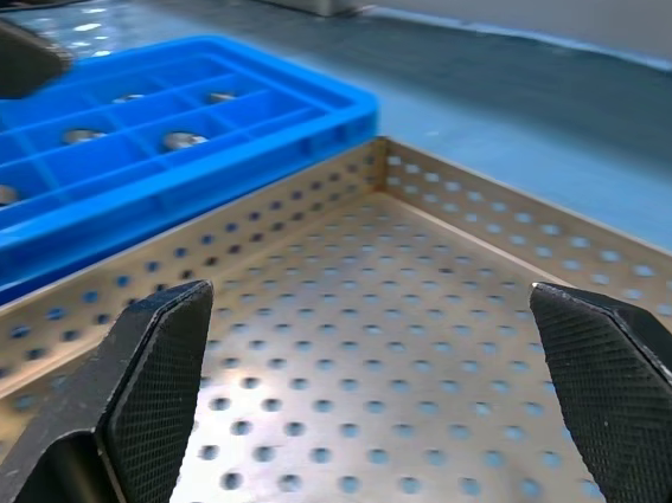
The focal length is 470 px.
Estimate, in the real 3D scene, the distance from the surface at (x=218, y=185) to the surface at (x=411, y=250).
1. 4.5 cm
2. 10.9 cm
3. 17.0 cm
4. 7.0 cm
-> 2. 10.9 cm
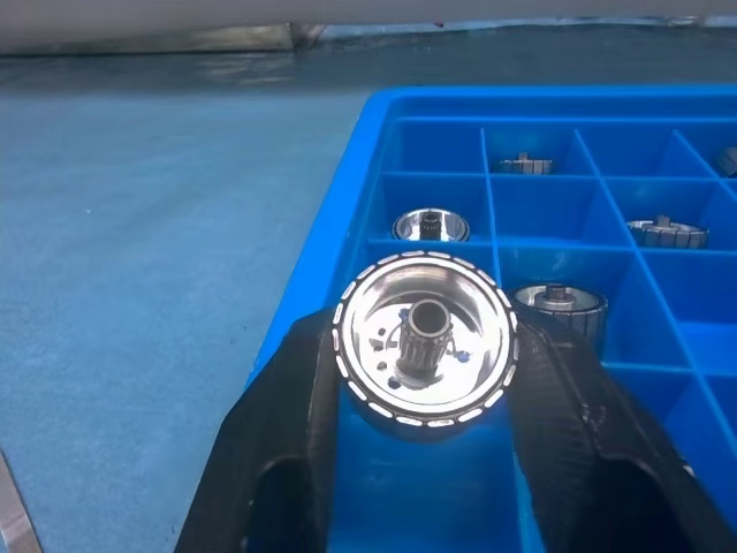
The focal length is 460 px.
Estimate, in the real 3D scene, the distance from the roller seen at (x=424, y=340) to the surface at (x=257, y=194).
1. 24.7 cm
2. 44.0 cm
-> 1. 24.7 cm
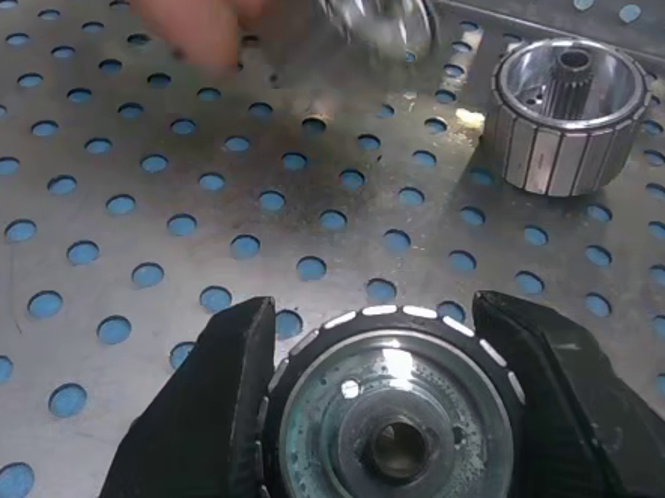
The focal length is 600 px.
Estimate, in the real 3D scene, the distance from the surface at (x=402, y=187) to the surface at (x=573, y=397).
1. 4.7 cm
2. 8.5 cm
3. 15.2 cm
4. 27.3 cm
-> 2. 8.5 cm
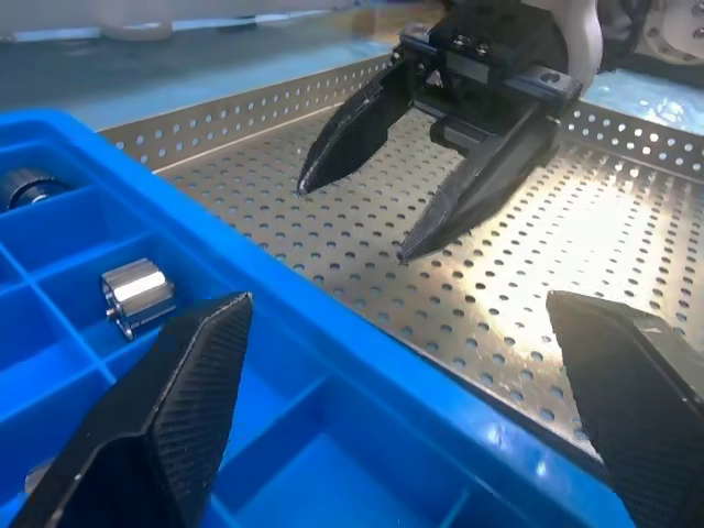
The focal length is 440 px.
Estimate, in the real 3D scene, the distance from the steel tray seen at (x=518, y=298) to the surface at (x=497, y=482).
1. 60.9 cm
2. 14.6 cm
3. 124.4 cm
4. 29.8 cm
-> 2. 14.6 cm
